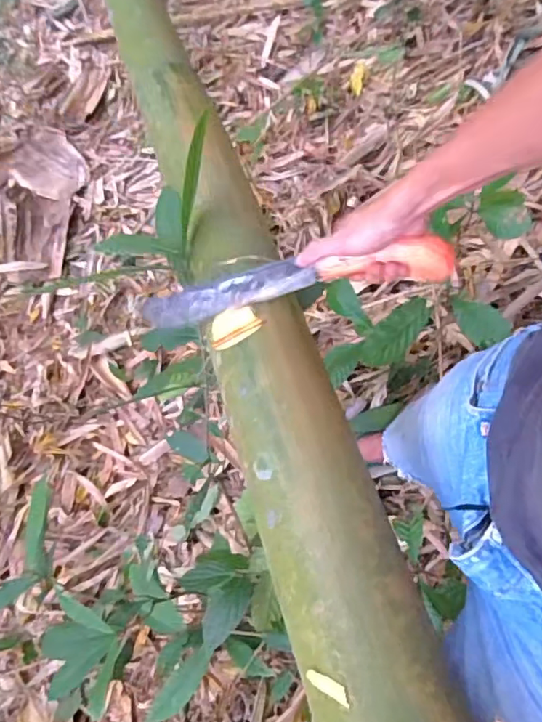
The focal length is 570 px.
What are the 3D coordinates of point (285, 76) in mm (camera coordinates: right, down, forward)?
(57, -1146, 2300)

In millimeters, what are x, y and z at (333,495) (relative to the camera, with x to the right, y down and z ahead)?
(61, 132, 557)

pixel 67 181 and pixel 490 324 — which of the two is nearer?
pixel 490 324

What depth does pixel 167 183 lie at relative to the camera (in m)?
0.945

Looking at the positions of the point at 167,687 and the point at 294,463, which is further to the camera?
the point at 167,687

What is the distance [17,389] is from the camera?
1993mm

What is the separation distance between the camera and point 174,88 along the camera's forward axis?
1.058 metres

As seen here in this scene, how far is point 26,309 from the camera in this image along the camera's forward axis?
7.183 feet

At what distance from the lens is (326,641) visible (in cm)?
49.0

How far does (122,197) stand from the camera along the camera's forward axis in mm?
2332

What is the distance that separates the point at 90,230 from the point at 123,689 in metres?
1.646

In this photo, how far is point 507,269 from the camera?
1.332 metres

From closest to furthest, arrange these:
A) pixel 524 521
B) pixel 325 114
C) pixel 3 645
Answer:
pixel 524 521 < pixel 3 645 < pixel 325 114

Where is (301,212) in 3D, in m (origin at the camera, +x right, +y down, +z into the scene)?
(0.100, -0.482, 1.851)

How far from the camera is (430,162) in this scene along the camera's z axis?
515 mm

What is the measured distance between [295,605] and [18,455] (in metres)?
1.521

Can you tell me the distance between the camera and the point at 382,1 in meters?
2.281

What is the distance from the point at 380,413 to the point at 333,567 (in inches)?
33.13

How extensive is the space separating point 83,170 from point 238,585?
208.4cm

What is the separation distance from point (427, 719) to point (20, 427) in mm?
1707

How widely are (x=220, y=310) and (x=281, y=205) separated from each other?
1338 millimetres

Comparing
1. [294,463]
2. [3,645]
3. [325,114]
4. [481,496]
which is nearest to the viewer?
[481,496]

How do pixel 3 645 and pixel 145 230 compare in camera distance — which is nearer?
pixel 3 645
